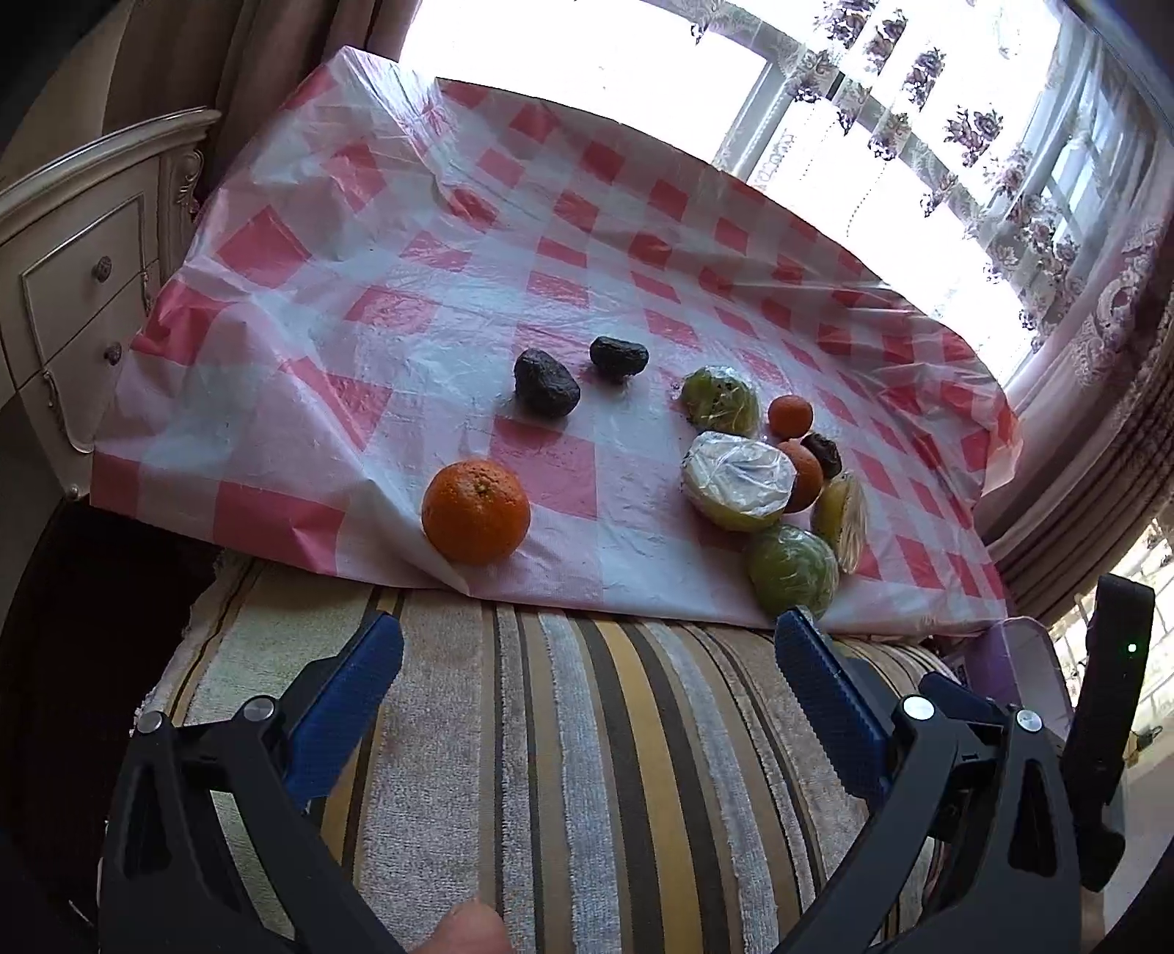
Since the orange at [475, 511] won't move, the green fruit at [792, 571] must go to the left in the image to meet it.
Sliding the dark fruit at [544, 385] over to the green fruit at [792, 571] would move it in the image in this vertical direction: down.
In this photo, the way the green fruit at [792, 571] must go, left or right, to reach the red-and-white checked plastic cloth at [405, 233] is left.
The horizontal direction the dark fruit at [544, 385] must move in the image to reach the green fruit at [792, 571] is right.
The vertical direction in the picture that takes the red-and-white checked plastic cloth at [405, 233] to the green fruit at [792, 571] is down.
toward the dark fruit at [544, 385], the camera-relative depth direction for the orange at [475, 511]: farther
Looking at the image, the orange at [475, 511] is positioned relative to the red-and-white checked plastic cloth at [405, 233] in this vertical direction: down.
